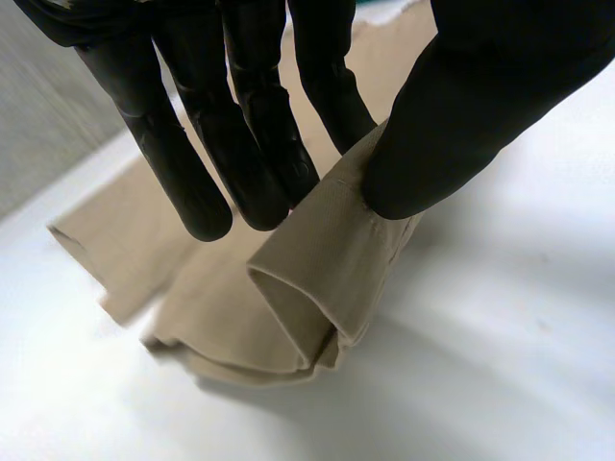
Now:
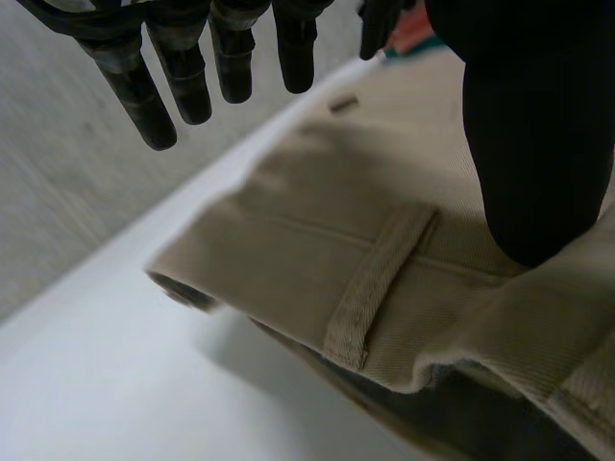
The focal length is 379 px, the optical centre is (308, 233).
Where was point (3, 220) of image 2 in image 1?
[23, 120]
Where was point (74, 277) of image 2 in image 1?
[83, 169]
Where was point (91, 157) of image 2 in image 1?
[89, 72]
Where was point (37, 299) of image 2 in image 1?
[53, 185]
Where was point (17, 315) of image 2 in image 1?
[40, 196]
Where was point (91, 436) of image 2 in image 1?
[134, 230]
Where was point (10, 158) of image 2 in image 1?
[25, 69]
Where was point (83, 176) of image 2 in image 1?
[83, 88]
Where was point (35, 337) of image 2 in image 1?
[68, 203]
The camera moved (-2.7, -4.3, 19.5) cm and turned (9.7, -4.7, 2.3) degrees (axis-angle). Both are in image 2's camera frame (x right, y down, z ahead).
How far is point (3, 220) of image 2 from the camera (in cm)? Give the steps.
In image 1: (23, 120)
Lens distortion: small
With the camera's turn undone = (23, 120) rotated by (-9.7, 4.7, -2.3) degrees = (74, 201)
Parallax in x = 74 − 3 = 71 px
Pixels from centre = 74 − 308 = -234 px
Depth = (focal length × move right − pixels from centre × move ahead) / parallax = (379 × (-2.7) − (-234) × 19.5) / 71 = (-1023.3 − (-4563)) / 71 = 3539.7 / 71 = 49.9 cm
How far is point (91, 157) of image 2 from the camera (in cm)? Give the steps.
In image 1: (89, 72)
Lens distortion: small
With the camera's turn undone = (89, 72) rotated by (-9.7, 4.7, -2.3) degrees = (134, 156)
Parallax in x = 134 − 91 = 43 px
Pixels from centre = 134 − 308 = -174 px
Depth = (focal length × move right − pixels from centre × move ahead) / parallax = (379 × (-2.7) − (-174) × 19.5) / 43 = (-1023.3 − (-3393)) / 43 = 2369.7 / 43 = 55.1 cm
